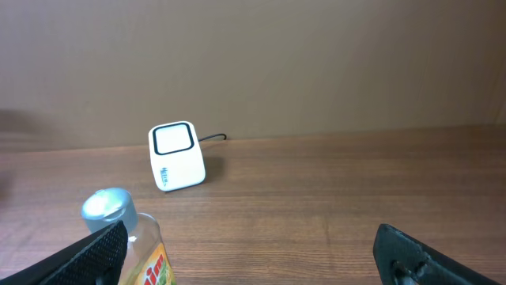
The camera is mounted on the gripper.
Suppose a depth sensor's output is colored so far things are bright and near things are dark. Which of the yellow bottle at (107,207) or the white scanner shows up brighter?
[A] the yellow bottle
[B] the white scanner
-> [B]
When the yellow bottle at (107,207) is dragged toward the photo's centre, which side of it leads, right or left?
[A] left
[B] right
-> [B]
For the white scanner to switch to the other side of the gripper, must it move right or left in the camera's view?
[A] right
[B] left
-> [A]
